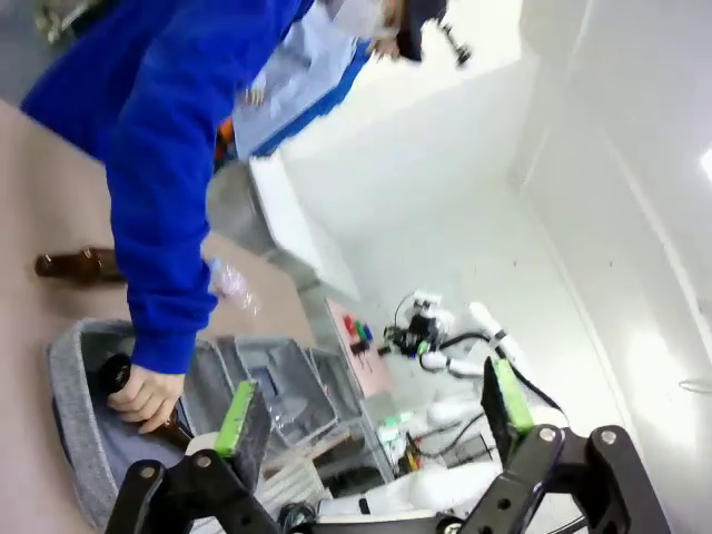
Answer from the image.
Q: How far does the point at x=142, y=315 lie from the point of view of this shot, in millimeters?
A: 389
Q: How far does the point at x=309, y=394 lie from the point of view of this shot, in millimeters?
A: 895
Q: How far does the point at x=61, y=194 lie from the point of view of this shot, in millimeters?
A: 471
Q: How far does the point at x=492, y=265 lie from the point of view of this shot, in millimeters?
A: 3430
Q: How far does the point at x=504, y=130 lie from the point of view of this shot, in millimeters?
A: 2697
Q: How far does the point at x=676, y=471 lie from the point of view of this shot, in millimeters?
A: 2262
